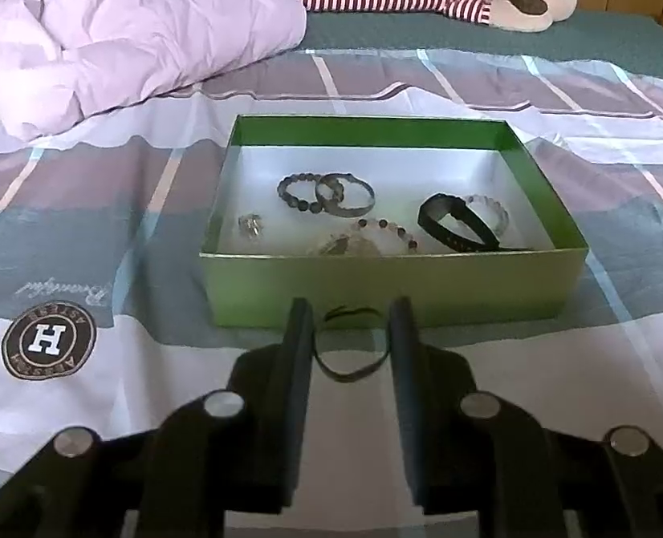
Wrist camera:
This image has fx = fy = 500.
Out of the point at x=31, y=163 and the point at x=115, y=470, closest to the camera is the point at x=115, y=470.
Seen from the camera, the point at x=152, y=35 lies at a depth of 601 millimetres.
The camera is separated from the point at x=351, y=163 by 492 millimetres.
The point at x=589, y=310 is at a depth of 375 millimetres.
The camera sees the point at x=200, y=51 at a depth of 642 millimetres.
